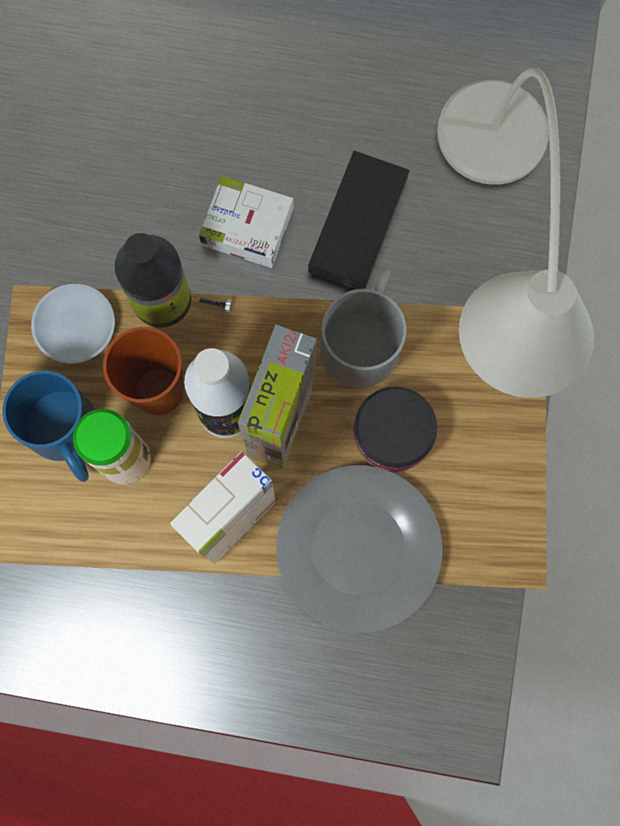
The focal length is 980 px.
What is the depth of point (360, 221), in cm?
105.7
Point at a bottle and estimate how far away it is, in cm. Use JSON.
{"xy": [153, 280], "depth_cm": 94.1}
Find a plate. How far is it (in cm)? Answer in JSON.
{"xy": [359, 548], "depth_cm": 100.4}
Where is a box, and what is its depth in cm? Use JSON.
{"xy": [358, 221], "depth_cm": 105.7}
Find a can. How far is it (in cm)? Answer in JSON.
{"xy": [111, 446], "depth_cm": 89.1}
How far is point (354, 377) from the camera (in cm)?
100.3
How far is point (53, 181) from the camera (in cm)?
108.8
